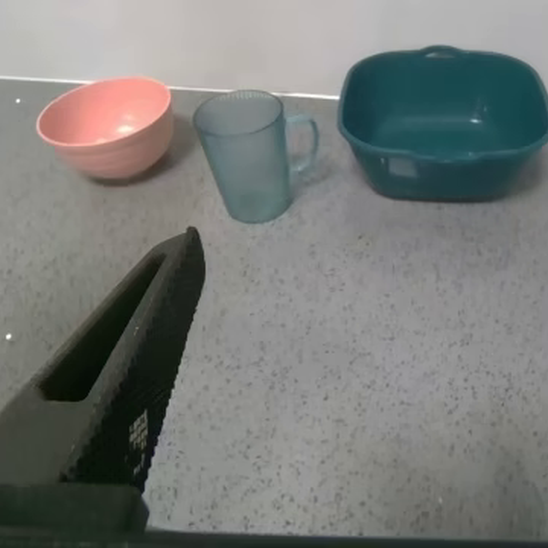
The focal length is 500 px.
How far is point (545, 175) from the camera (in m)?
0.54
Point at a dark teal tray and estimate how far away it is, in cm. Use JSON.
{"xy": [446, 117], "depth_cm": 60.5}
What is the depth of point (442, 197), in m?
0.51
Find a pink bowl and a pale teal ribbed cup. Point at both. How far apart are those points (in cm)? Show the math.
Pink bowl: at (105, 125), depth: about 59.9 cm
Pale teal ribbed cup: at (247, 152), depth: about 44.7 cm
Difference in the image plane: about 21.6 cm
Depth difference = 59.9 - 44.7 = 15.2 cm
Distance = sqrt(difference in the image plane^2 + depth difference^2) = sqrt(21.6^2 + 15.2^2) = 26.4 cm
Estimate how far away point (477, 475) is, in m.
0.33
